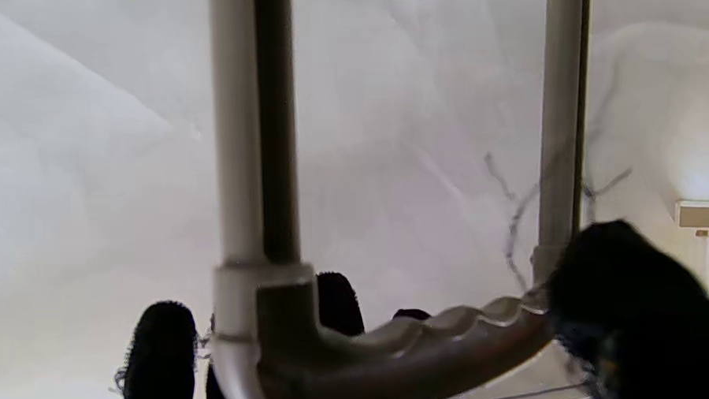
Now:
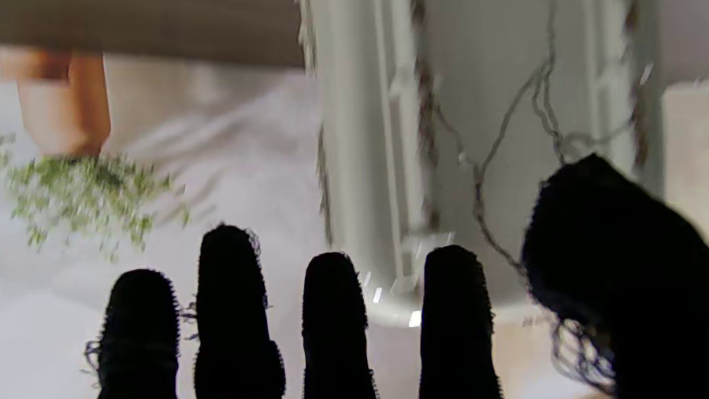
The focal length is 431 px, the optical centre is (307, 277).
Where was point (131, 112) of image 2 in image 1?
out of view
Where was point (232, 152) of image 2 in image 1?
out of view
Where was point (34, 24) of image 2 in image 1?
out of view
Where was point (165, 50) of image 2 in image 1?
out of view
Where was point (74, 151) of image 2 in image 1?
out of view
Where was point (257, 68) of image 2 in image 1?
out of view
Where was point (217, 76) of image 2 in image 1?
out of view
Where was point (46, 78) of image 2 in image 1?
out of view
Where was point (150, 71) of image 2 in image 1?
out of view
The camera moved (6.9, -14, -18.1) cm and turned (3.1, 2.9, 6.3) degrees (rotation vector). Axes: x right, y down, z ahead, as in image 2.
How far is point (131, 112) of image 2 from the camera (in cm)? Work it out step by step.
In image 1: out of view, so can't triangulate
Depth ≈ 53.4 cm
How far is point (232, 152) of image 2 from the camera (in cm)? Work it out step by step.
In image 1: out of view, so can't triangulate
Depth ≈ 56.7 cm
